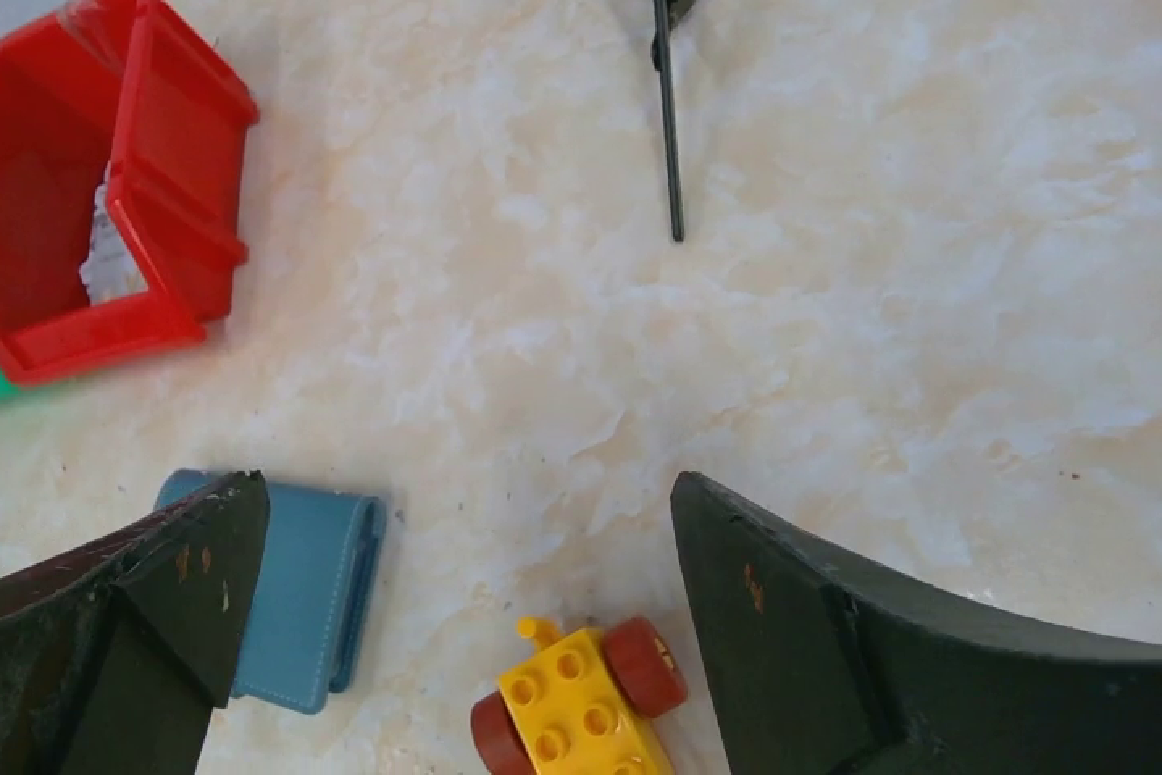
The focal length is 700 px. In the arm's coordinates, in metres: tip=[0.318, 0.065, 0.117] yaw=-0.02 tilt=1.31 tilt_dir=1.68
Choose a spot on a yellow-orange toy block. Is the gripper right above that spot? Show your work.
Yellow-orange toy block: at (585, 733)
Going straight down, the gripper lands at: (600, 563)
Offset right in the picture ≈ 0.000 m
Offset up in the picture ≈ -0.051 m
Picture right, in the arm's axes = (cos(yaw), sin(yaw)) = (cos(-0.02), sin(-0.02)) = (1.000, -0.020)
Picture up, in the arm's axes = (-sin(yaw), cos(yaw)) = (0.020, 1.000)
Move = offset right × picture right + offset up × picture up = 0.000 × (1.000, -0.020) + (-0.051) × (0.020, 1.000) = (-0.001, -0.051) m
Goal = tip + move = (0.318, 0.065) + (-0.001, -0.051) = (0.317, 0.014) m
Length of the move = √((-0.001)² + (-0.051)²) = 0.051 m
Lined up (within 0.02 m)? 0.051 ≥ 0.02, so no
